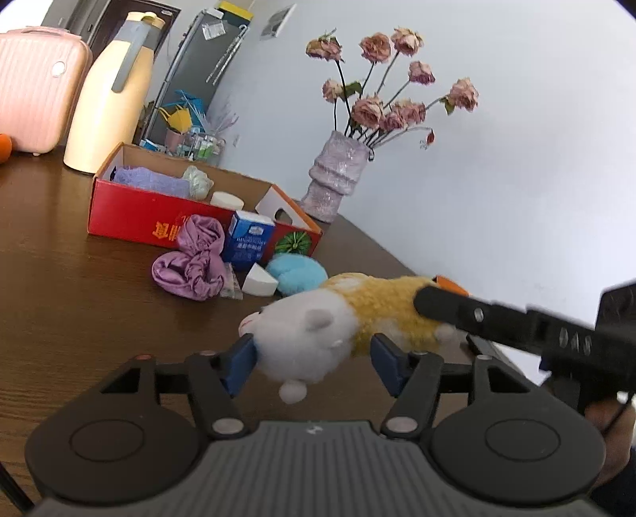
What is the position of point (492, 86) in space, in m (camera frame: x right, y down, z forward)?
(0.508, -0.519, 0.630)

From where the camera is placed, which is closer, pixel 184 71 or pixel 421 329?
pixel 421 329

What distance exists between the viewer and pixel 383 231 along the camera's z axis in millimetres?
912

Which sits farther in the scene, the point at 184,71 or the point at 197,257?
the point at 184,71

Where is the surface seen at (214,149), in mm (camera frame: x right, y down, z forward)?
(-749, -857, 1979)

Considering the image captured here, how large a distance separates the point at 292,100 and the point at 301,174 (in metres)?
0.51

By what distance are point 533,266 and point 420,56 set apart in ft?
2.64

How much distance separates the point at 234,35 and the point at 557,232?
3172 mm

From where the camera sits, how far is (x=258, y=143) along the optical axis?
1.64 metres

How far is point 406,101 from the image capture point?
2.010 feet

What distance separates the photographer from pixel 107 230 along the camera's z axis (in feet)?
0.95

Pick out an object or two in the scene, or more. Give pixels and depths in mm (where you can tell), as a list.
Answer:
- red cardboard box (131, 211): 292 mm
- blue tissue pack (247, 241): 358 mm
- purple scrunchie (191, 263): 283 mm
- pink suitcase (36, 80)
- white sponge wedge (258, 284): 348 mm
- yellow thermos (107, 92): 342 mm

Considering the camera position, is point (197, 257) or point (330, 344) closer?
point (330, 344)

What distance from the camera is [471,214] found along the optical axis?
2.271 feet

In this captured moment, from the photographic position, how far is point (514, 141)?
595mm

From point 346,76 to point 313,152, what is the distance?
38.9 centimetres

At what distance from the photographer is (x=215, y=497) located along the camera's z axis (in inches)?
1.47

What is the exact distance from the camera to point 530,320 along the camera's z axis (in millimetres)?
106
